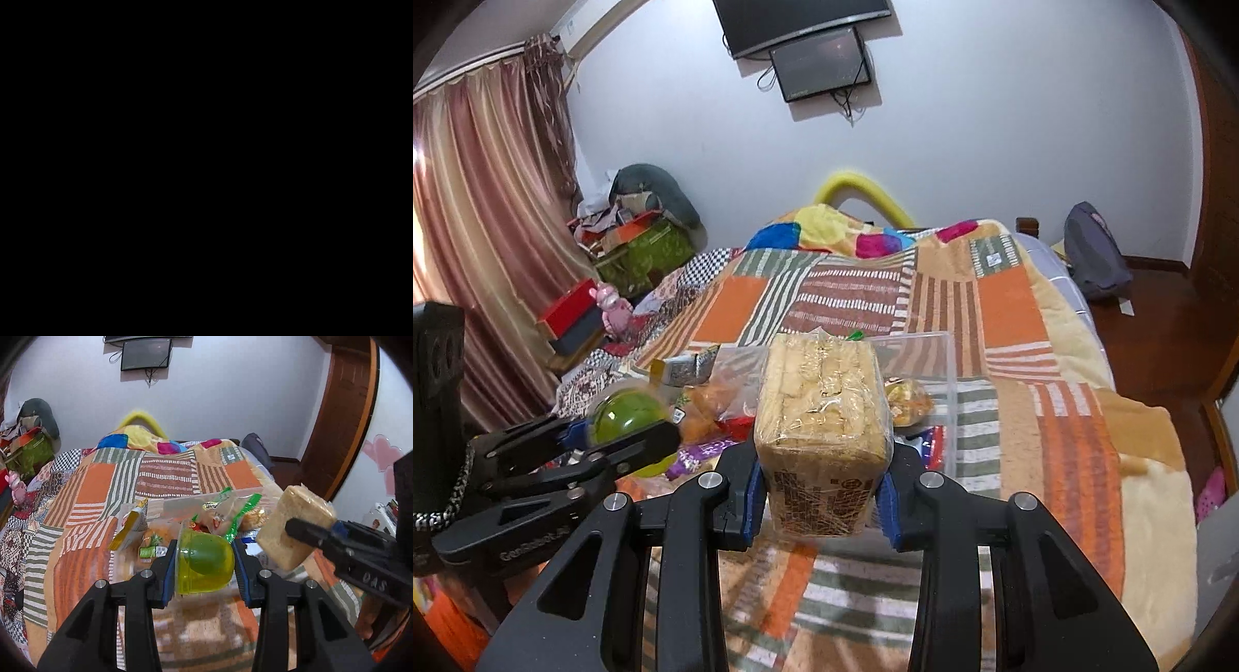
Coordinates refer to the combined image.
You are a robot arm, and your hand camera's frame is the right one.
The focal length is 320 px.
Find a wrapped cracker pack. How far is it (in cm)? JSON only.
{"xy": [821, 409], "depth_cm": 8.6}
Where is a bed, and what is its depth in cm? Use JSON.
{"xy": [1007, 305], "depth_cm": 43.6}
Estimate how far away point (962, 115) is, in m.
0.99
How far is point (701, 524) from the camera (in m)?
0.06
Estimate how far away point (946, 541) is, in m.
0.06
